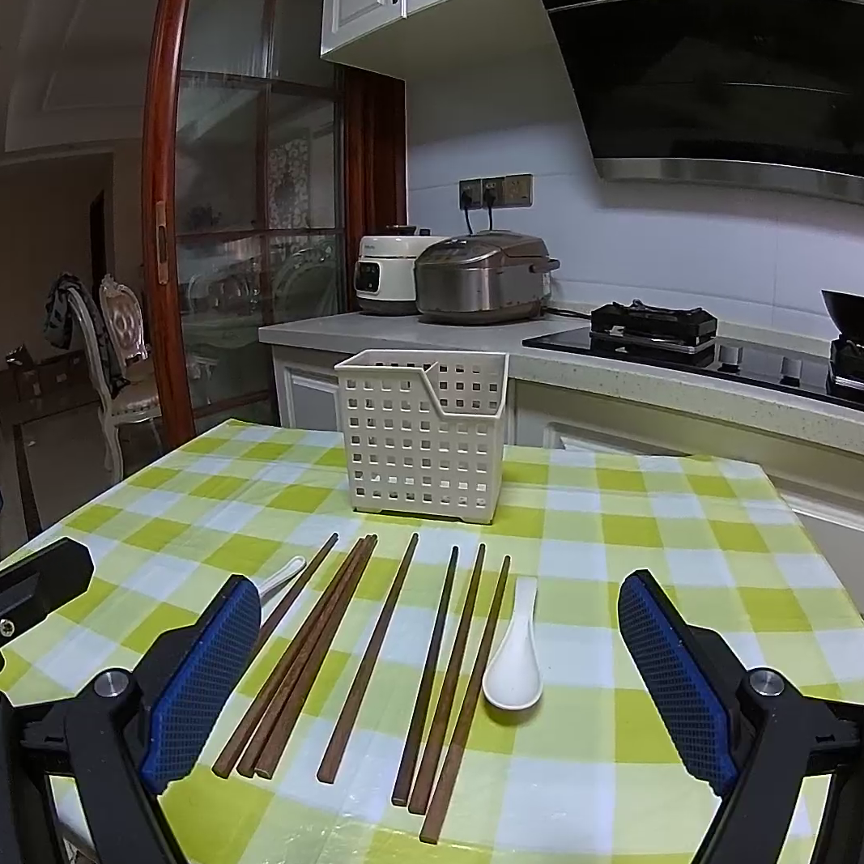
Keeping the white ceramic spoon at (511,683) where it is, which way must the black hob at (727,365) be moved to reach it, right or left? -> left
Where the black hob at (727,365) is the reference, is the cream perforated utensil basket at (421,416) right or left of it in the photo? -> left
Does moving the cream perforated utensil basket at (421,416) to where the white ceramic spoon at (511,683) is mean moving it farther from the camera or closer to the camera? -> closer
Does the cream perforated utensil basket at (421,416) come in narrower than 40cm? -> yes
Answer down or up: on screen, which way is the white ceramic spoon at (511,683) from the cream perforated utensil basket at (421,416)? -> down
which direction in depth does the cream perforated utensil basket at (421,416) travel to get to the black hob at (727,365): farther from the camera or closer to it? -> farther
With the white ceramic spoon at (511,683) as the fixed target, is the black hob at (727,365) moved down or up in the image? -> down
